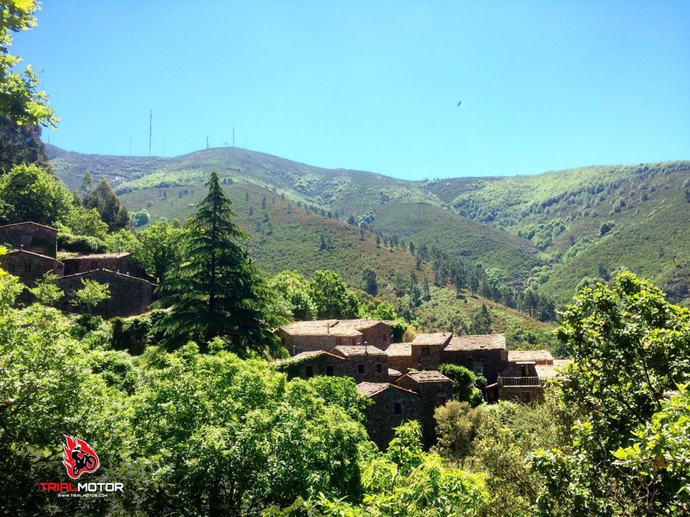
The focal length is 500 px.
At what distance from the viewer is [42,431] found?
37.1 feet

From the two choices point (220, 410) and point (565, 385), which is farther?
point (220, 410)

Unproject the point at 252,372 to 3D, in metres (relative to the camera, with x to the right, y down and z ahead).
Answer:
(-3.05, 3.78, 16.44)

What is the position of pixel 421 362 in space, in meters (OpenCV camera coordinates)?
(6.32, 8.53, 40.97)

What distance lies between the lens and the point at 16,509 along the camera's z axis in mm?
10281

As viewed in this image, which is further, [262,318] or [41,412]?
[262,318]

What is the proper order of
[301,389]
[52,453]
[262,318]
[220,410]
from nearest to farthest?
[52,453], [220,410], [301,389], [262,318]

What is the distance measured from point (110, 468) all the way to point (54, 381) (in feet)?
7.91

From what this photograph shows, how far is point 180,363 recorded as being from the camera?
49.1 ft

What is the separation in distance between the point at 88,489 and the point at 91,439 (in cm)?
114

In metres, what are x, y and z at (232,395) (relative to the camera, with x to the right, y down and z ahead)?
(-3.32, 4.03, 14.64)

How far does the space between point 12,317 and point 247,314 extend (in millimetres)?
12652

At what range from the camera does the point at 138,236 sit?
63.3m

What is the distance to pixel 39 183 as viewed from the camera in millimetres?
58406

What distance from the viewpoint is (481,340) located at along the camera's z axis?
145 feet

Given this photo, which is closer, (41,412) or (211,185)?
(41,412)

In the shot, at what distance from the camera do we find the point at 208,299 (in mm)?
24797

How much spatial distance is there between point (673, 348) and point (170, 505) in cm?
1139

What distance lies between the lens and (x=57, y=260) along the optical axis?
44844mm

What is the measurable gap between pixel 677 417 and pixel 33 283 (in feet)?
153

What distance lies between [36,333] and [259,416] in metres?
6.23

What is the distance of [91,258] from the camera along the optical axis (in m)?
48.7

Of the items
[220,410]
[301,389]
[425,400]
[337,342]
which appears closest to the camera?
[220,410]
